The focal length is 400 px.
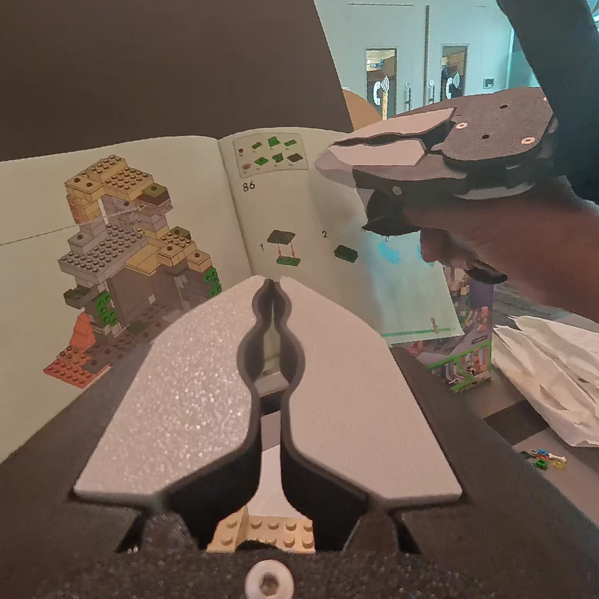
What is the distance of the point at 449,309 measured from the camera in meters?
0.357

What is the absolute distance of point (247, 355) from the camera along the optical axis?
0.094 metres

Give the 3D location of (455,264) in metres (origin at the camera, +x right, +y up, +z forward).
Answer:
(0.102, 0.022, 0.274)

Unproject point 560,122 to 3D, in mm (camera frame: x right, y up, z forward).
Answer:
(113, 77, 187)

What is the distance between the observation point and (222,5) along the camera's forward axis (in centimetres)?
32.9

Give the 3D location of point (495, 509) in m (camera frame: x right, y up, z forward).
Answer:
(0.030, -0.033, 0.063)

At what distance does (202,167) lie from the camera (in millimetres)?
288

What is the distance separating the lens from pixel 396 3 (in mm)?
4754

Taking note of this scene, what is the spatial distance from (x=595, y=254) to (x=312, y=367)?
19.8 centimetres

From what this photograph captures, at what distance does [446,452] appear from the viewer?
0.072 meters

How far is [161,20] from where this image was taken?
0.306m

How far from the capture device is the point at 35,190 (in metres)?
0.251

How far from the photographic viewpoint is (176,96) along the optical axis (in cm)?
29.9

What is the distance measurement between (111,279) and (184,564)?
0.768ft
